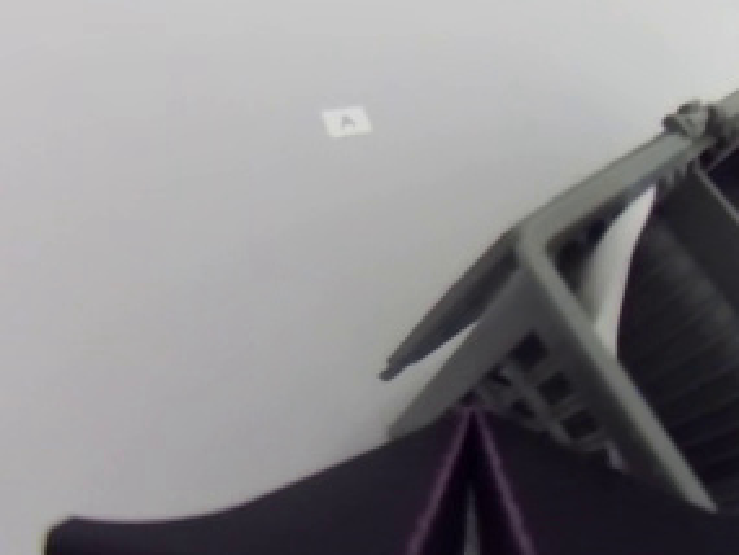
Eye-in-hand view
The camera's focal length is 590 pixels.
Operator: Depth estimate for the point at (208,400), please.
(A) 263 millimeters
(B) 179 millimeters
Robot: B
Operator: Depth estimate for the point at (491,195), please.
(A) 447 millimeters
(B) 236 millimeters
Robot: B
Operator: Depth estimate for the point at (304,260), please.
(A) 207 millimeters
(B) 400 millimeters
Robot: A
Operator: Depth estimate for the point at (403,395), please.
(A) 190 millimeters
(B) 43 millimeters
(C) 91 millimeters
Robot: A
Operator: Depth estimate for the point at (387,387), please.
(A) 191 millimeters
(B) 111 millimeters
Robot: A
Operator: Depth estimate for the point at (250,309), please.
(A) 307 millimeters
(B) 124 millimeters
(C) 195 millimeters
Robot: C
